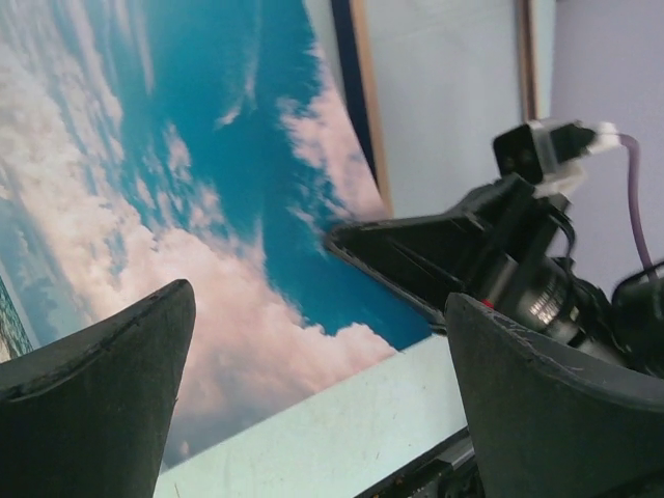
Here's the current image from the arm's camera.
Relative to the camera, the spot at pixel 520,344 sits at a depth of 9.6 centimetres.
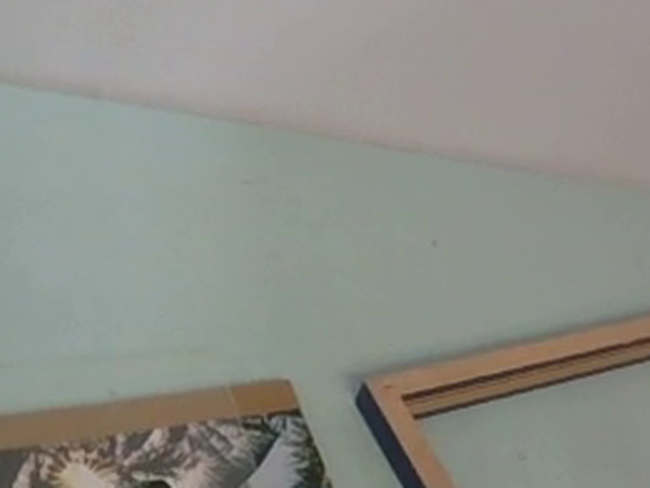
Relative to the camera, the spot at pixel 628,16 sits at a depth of 67.8 centimetres.
